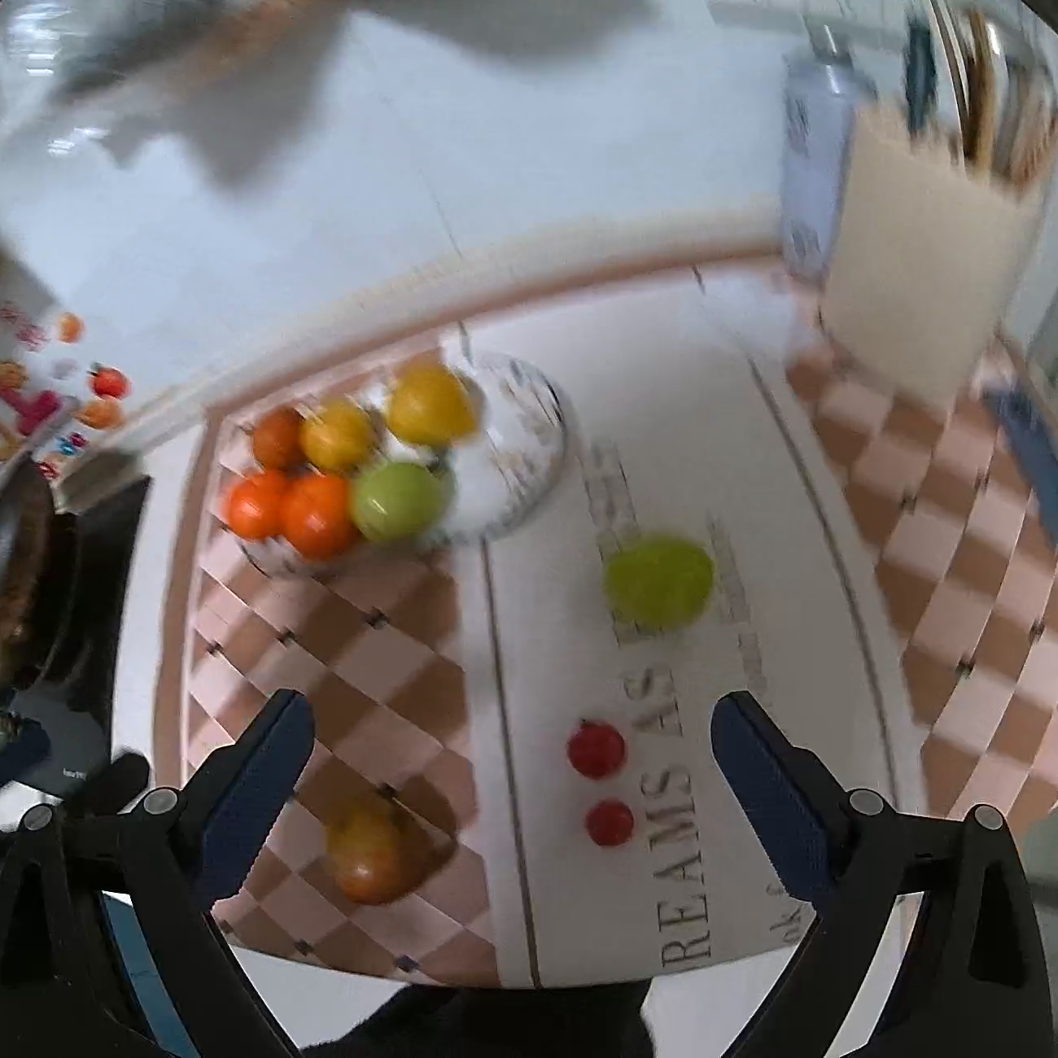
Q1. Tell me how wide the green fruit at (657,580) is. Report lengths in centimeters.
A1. 6.1 cm.

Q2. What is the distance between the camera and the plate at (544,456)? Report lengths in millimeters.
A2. 332 mm.

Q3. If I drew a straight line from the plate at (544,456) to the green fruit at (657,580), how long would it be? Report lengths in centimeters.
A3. 12.2 cm.

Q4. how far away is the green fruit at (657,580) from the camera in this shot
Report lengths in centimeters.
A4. 25.5 cm.

